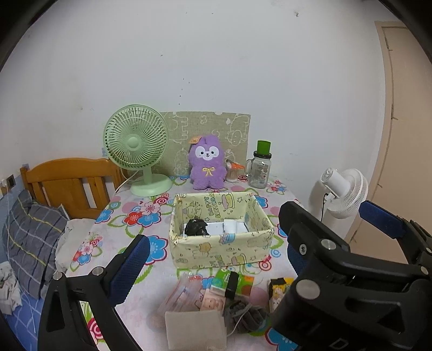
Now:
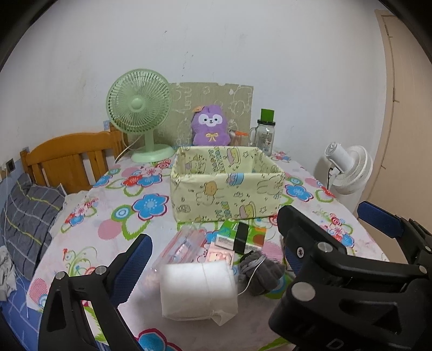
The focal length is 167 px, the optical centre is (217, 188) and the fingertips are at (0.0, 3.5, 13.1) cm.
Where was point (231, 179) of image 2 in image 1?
[223, 239]
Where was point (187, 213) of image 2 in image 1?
[185, 263]
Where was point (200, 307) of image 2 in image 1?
[197, 345]
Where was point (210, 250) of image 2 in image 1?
[205, 296]
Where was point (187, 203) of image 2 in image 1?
[185, 258]
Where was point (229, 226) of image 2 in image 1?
[222, 276]
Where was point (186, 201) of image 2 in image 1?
[184, 256]
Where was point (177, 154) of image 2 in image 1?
[174, 203]
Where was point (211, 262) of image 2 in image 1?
[206, 308]
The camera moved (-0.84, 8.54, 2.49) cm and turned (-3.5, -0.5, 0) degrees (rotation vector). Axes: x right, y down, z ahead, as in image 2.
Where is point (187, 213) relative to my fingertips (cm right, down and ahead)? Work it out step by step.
Same point in image 1: (185, 263)
Lens distortion: too large to triangulate
Depth by eye ~ 27.9 cm
Right of the camera ~ -5.2 cm
Down from the camera ~ 4.3 cm
From the fingertips = (right, down, depth) - fingertips = (-5.2, 4.3, 27.9) - (0.0, 3.5, 13.1) = (-5.2, 0.8, 14.8) cm
Between the fingers? no
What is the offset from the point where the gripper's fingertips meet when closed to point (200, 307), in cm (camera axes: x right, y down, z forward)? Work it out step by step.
Same point in image 1: (197, 345)
Lens distortion: too large to triangulate
Depth by eye ~ 14.8 cm
Right of the camera ~ -1.9 cm
Down from the camera ~ 13.1 cm
From the fingertips = (right, down, depth) - fingertips = (-1.9, 13.1, 14.8) - (0.0, 3.5, 13.1) = (-1.9, 9.6, 1.7) cm
Between the fingers? no
